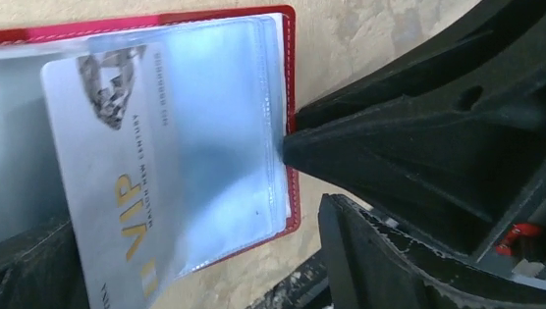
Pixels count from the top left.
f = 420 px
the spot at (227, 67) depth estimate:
15.8 cm.
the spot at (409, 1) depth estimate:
22.2 cm.
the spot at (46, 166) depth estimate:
12.5 cm.
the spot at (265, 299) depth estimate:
21.5 cm.
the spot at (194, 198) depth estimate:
16.1 cm.
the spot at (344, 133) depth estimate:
15.6 cm.
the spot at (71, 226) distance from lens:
10.6 cm.
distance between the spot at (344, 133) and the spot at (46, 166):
10.1 cm.
